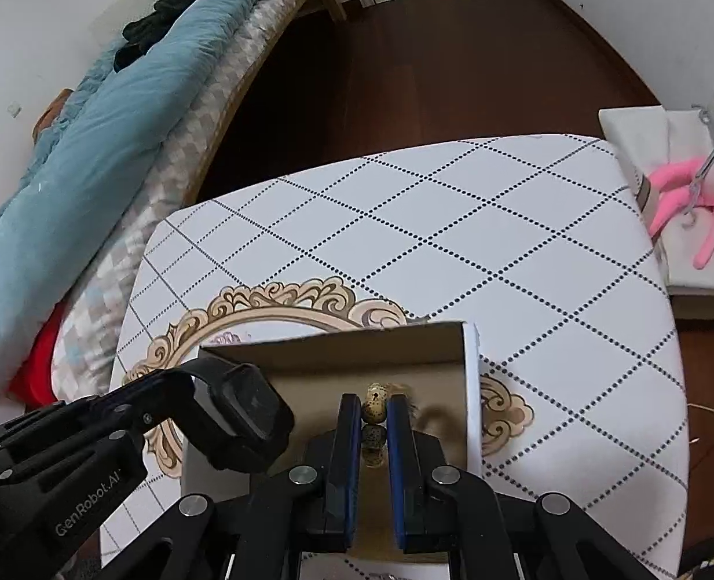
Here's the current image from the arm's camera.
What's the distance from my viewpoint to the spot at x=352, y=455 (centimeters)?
Around 8.6 cm.
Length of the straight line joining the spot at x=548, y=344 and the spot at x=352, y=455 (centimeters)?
Around 17.8 cm.
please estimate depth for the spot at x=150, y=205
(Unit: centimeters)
Around 48.5 cm.
